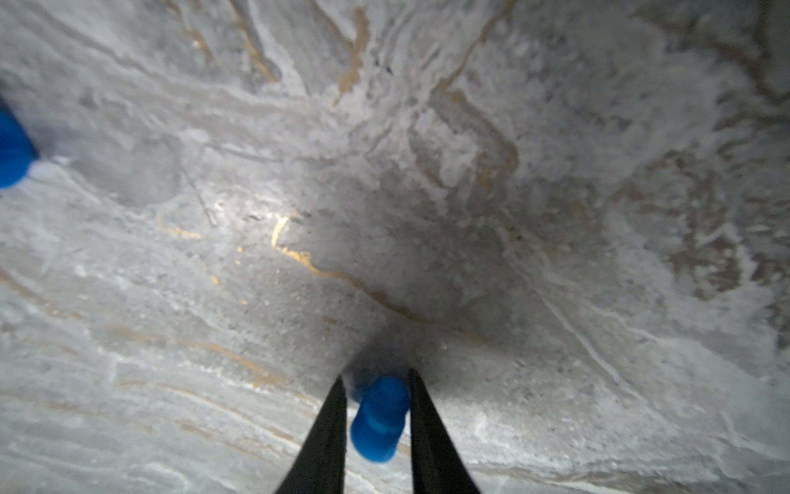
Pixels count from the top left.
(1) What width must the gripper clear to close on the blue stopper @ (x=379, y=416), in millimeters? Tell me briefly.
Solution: Width-wise, the blue stopper @ (x=379, y=416) comes in at 15 mm.
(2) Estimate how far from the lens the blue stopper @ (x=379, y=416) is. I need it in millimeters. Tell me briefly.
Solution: The distance between the lens and the blue stopper @ (x=379, y=416) is 84 mm.
